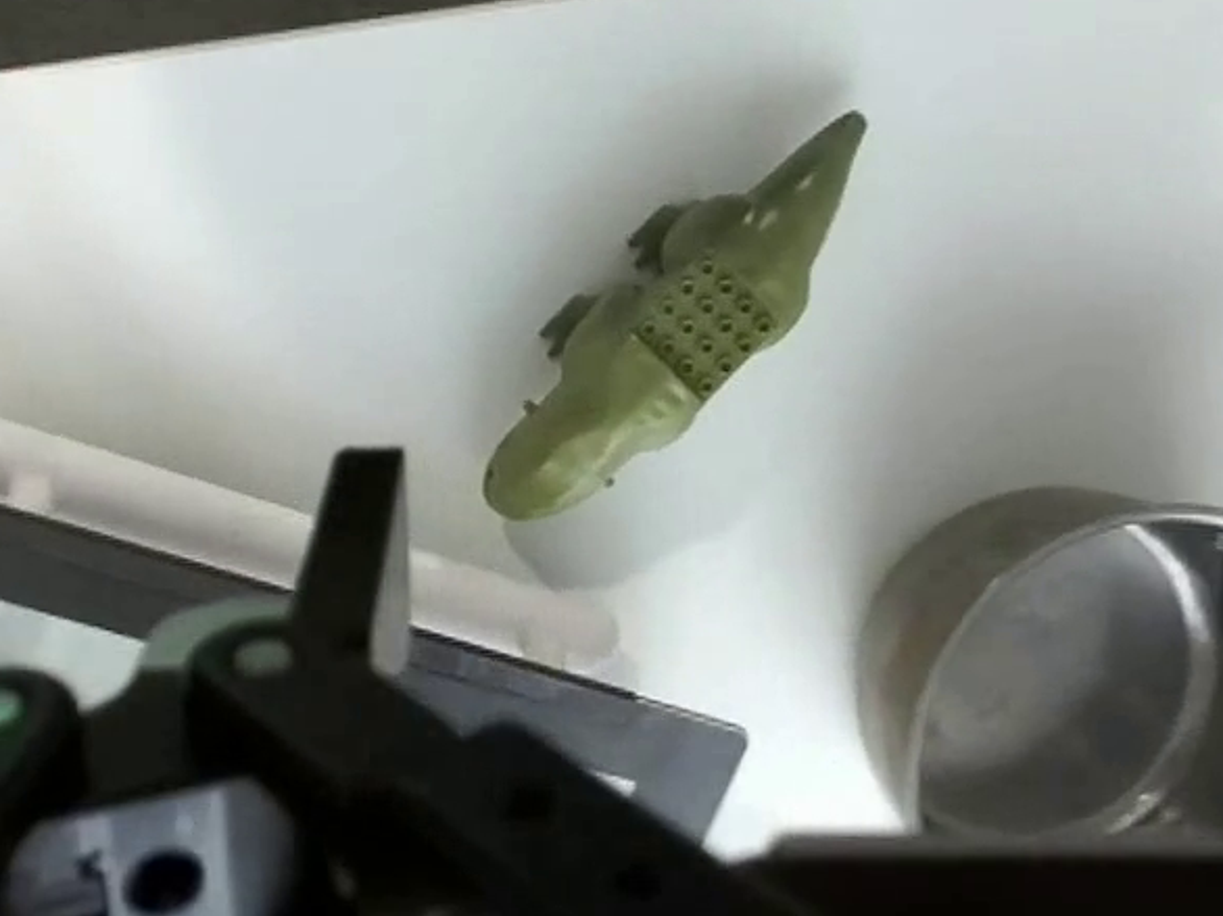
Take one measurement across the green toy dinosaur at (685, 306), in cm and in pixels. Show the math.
Physical size ≈ 16.4 cm
Endpoints: (489, 503), (865, 127)
Size in pixels = √((865 − 489)² + (503 − 127)²) = 532 px
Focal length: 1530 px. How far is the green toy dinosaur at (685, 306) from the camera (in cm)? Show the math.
Distance from the camera = focal length × physical size / size in pixels = 1530 × 16.4 / 532 = 47.2 cm
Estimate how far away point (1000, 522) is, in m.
0.485
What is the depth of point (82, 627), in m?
0.413
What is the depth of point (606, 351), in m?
0.448
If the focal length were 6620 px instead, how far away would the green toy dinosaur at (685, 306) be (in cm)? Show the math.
Distance from the camera = focal length × physical size / size in pixels = 6620 × 16.4 / 532 = 204.1 cm
